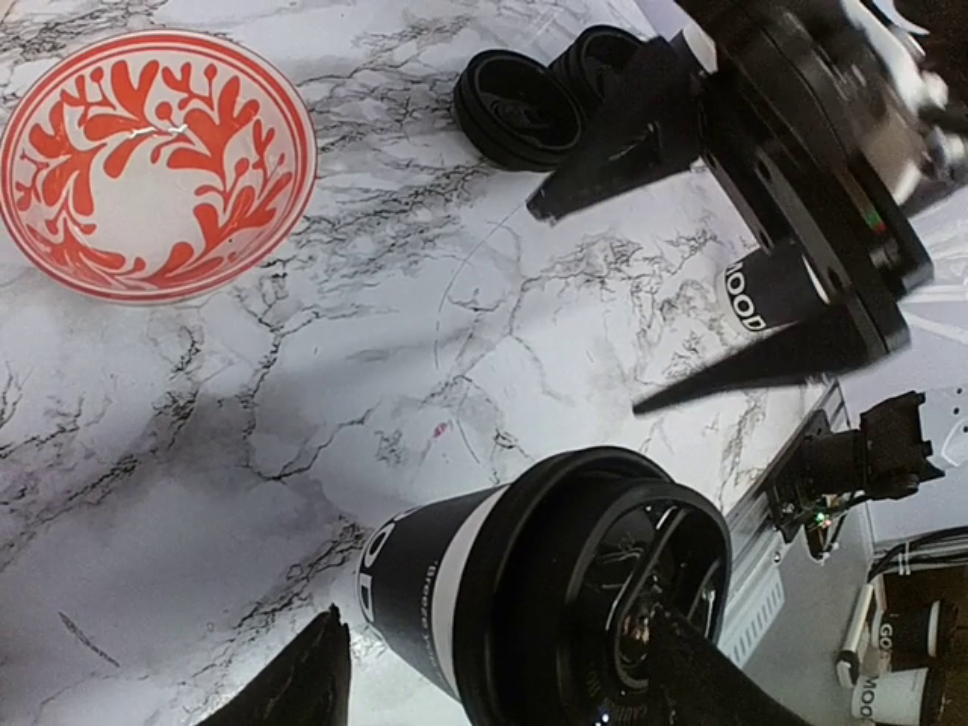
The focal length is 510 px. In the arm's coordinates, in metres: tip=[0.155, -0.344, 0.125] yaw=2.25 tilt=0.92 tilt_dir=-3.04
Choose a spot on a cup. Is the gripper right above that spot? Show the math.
Cup: pixel (495, 586)
Where the gripper would land: (489, 636)
Gap right in the picture ≈ 0.001 m
Gap up in the picture ≈ 0.011 m
Picture right, in the arm's axes = (cos(yaw), sin(yaw)) = (cos(2.25), sin(2.25)) = (-0.628, 0.778)
Picture up, in the arm's axes = (-sin(yaw), cos(yaw)) = (-0.778, -0.628)
Move = gap right × picture right + gap up × picture up = 0.001 × (-0.628, 0.778) + 0.011 × (-0.778, -0.628) = (-0.009, -0.006) m
Target = tip + move = (0.155, -0.344) + (-0.009, -0.006) = (0.146, -0.350) m
Distance to move = √((-0.009)² + (-0.006)²) = 0.011 m
Lined up (within 0.02 m)? 0.011 < 0.02, so yes
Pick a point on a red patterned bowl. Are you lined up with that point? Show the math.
Red patterned bowl: pixel (159, 155)
Where the gripper would land: (489, 636)
Gap right in the picture ≈ -0.097 m
Gap up in the picture ≈ 0.162 m
Picture right, in the arm's axes = (cos(yaw), sin(yaw)) = (cos(2.25), sin(2.25)) = (-0.628, 0.778)
Picture up, in the arm's axes = (-sin(yaw), cos(yaw)) = (-0.778, -0.628)
Move = gap right × picture right + gap up × picture up = -0.097 × (-0.628, 0.778) + 0.162 × (-0.778, -0.628) = (-0.065, -0.177) m
Target = tip + move = (0.155, -0.344) + (-0.065, -0.177) = (0.090, -0.521) m
Distance to move = √((-0.065)² + (-0.177)²) = 0.189 m
Lined up (within 0.02 m)? 0.189 ≥ 0.02, so no
